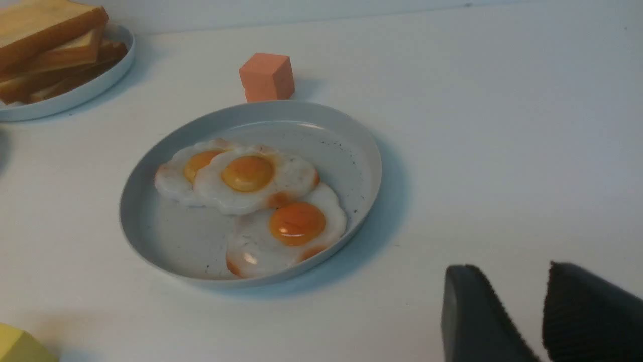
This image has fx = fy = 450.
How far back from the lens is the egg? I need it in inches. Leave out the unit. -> 13.4
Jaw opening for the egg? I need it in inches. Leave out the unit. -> 3.5
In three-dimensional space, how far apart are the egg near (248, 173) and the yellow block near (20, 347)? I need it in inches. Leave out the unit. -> 6.7
